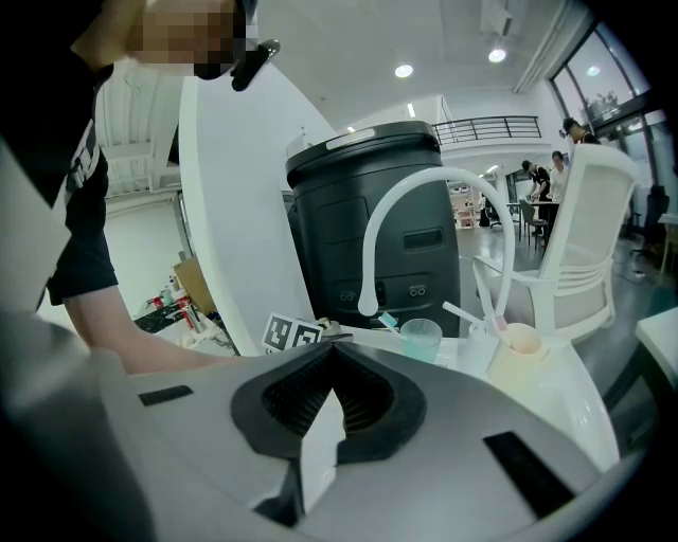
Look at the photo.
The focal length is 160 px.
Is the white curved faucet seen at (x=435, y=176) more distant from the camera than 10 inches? no
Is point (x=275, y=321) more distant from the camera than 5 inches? yes
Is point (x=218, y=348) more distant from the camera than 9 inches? yes
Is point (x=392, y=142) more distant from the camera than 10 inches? yes
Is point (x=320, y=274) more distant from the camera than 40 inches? no
